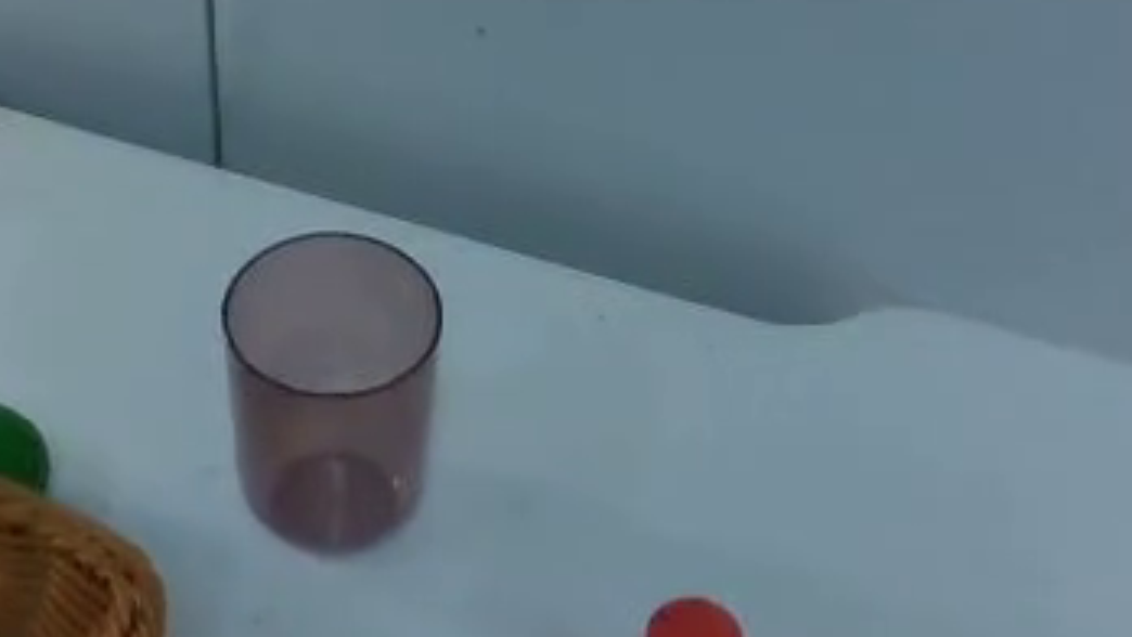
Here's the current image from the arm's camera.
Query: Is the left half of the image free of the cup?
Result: No.
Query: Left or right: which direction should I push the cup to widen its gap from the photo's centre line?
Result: Left.
